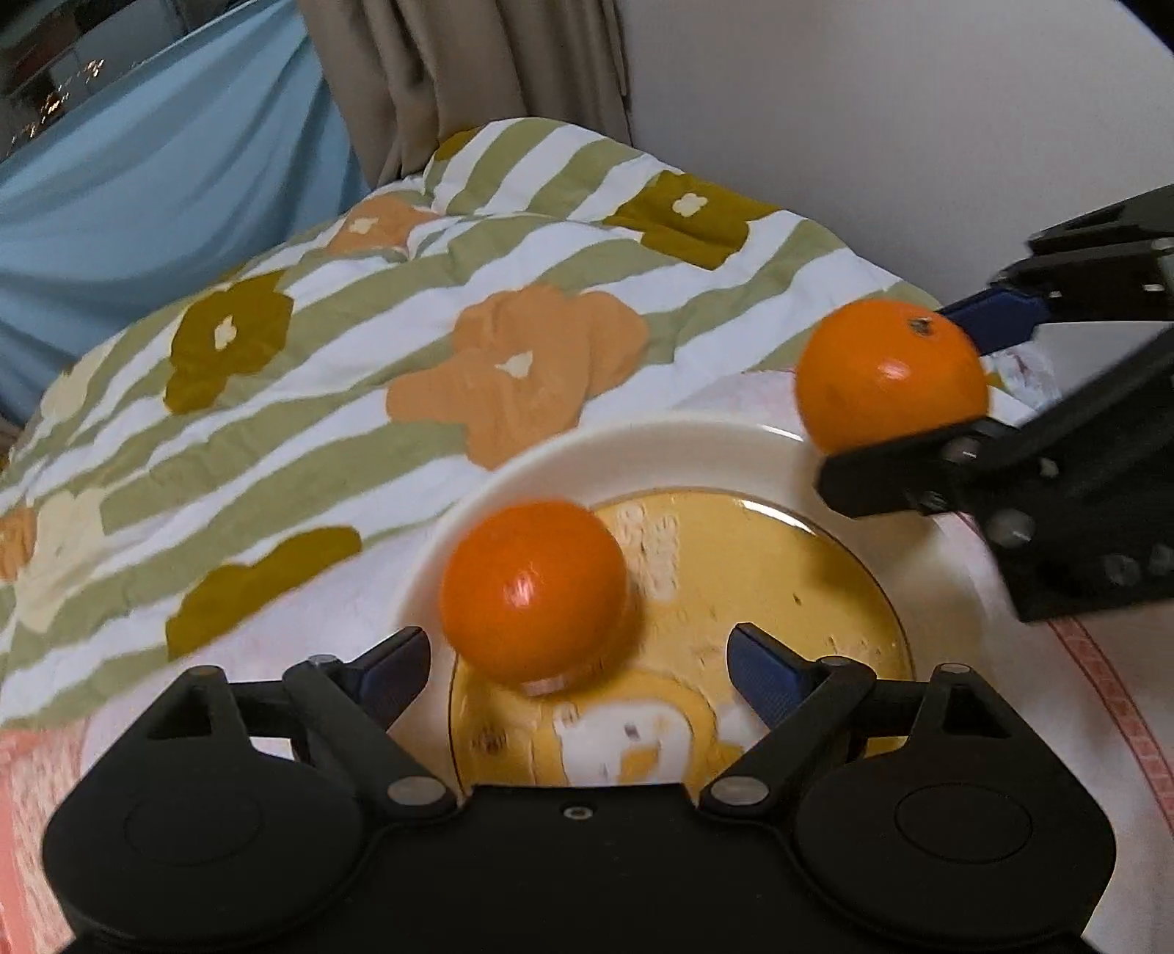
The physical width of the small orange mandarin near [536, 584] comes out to 57 mm.
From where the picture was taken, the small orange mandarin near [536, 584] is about 153 mm away.
